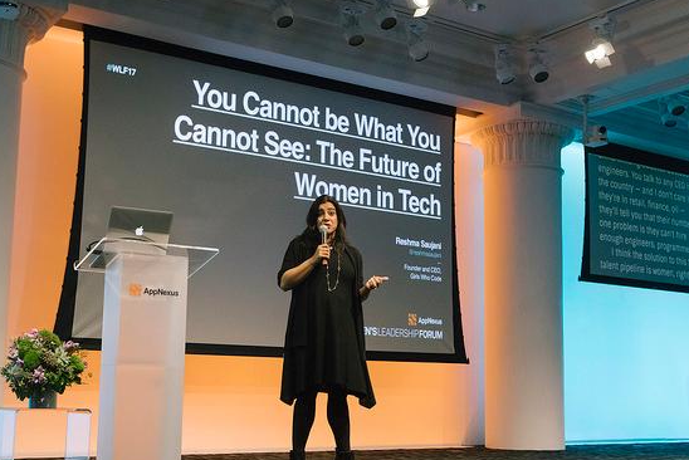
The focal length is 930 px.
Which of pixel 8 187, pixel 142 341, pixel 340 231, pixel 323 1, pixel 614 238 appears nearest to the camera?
pixel 142 341

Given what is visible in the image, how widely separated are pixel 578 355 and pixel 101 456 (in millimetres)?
5824

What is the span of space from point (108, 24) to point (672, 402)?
653cm

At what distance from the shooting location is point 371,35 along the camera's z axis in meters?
6.93

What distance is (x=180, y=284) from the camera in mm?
3856

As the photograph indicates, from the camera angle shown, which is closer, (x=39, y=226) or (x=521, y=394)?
(x=39, y=226)

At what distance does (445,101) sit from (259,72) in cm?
164

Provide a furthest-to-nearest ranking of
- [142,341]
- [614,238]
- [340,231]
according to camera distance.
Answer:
[614,238] → [340,231] → [142,341]

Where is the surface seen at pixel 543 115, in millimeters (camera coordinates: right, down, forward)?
(1638, -945, 7682)

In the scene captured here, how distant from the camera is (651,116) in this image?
27.7ft

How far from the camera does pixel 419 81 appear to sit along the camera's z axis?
7.19m

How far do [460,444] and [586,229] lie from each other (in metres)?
2.16

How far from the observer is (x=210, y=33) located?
6261 mm

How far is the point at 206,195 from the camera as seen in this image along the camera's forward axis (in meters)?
6.40

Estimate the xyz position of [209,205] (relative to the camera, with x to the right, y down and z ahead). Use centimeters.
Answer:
(-93, -17, 641)

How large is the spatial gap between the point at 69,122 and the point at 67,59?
0.44 m

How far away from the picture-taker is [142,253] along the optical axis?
12.4 ft

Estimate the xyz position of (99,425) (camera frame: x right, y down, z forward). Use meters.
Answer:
(-0.99, 0.79, 3.79)

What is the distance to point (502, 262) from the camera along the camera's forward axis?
7.60 meters

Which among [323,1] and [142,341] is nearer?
[142,341]

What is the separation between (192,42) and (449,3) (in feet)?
5.73

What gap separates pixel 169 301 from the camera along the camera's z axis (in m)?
3.82
